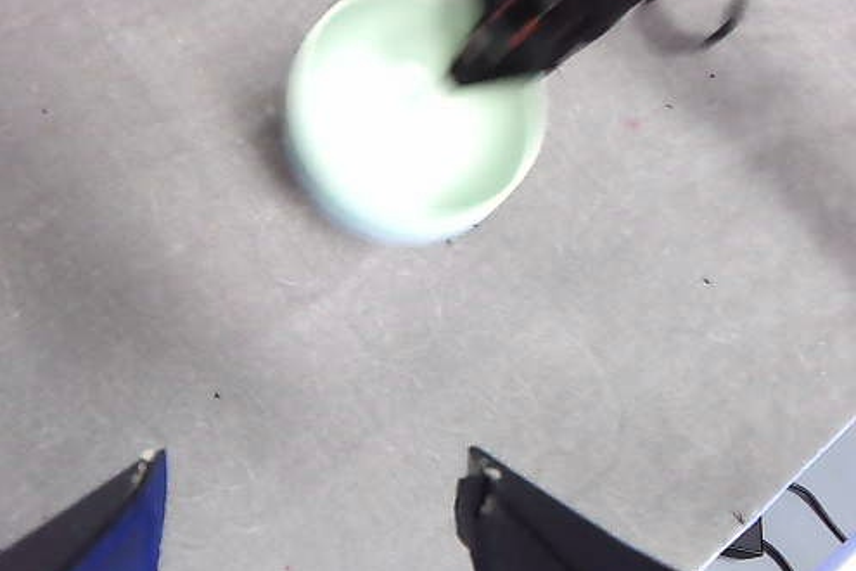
Question for the scene: gripper goes 70 centimetres ahead in its facing direction — is the resting green bowl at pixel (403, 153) still beyond it? Write 1 for yes and 0 for no. 0
In this picture, the resting green bowl is left of the gripper or right? The lateral correction needed for the resting green bowl is to the right.
